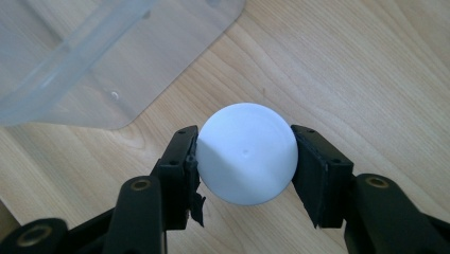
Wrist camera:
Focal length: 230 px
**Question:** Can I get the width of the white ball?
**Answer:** Approx. 35 mm

